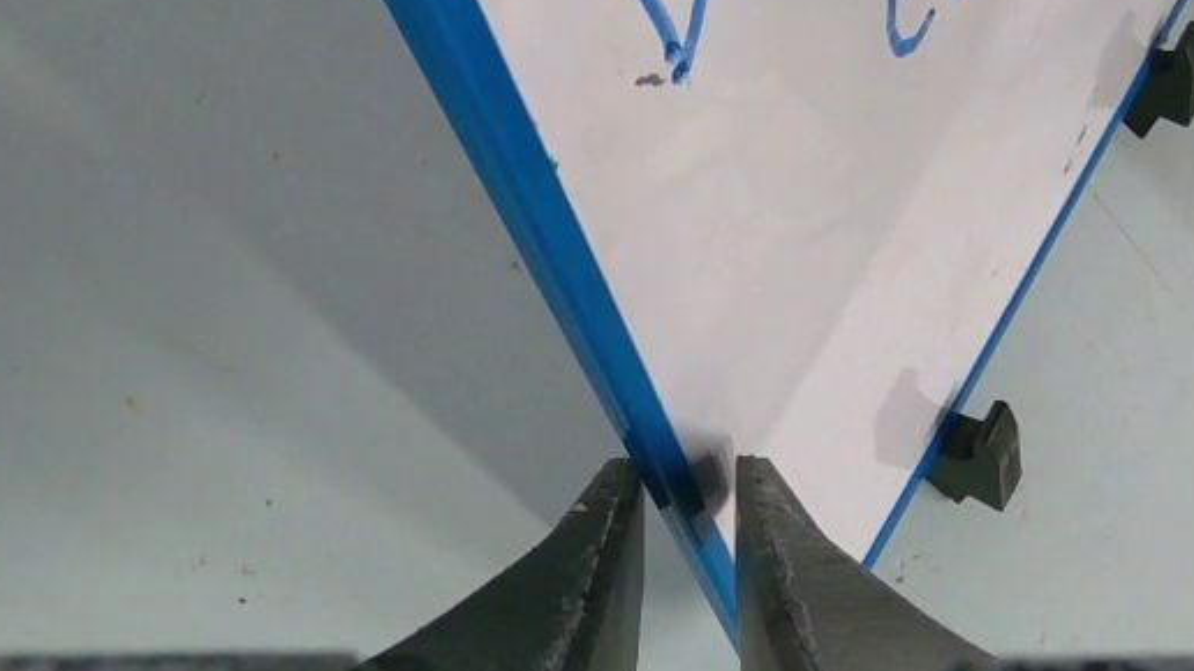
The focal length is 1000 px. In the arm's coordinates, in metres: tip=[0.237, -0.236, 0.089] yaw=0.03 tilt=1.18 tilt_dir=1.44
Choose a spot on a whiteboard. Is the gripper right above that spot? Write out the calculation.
Whiteboard: at (783, 28)
Where the gripper would land: (688, 482)
Offset right in the image ≈ -0.002 m
Offset up in the image ≈ 0.050 m
Image right, in the arm's axes = (cos(yaw), sin(yaw)) = (cos(0.03), sin(0.03)) = (1.000, 0.030)
Image up, in the arm's axes = (-sin(yaw), cos(yaw)) = (-0.030, 1.000)
Move = offset right × image right + offset up × image up = -0.002 × (1.000, 0.030) + 0.050 × (-0.030, 1.000) = (-0.004, 0.050) m
Target = tip + move = (0.237, -0.236) + (-0.004, 0.050) = (0.233, -0.186) m
Distance to move = √((-0.004)² + 0.050²) = 0.050 m
Lined up (within 0.02 m)? 0.050 ≥ 0.02, so no
